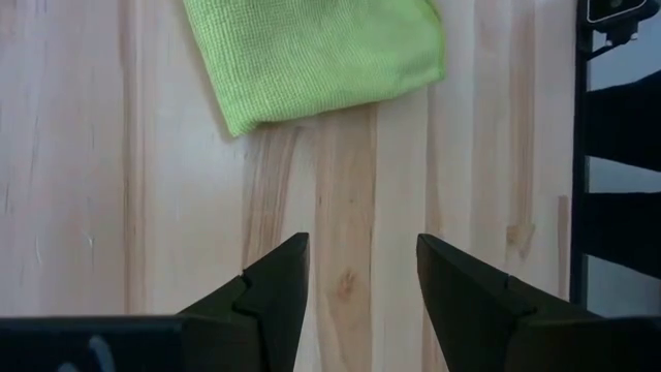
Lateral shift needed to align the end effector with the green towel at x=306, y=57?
left by 0.025 m
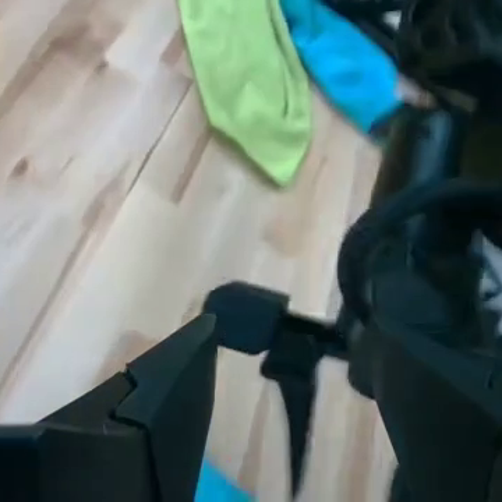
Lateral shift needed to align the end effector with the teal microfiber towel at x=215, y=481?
left by 0.038 m
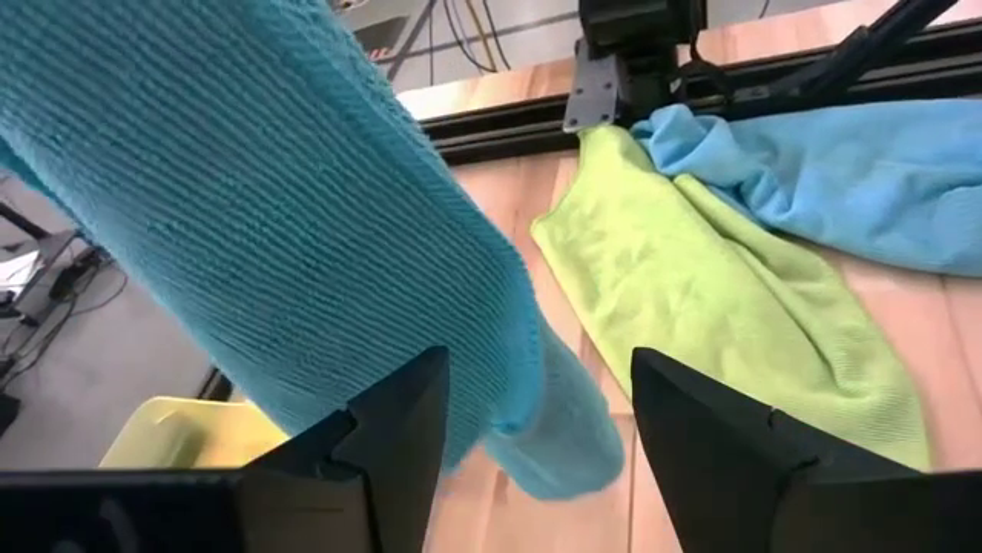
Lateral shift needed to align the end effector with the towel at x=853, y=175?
right by 0.245 m
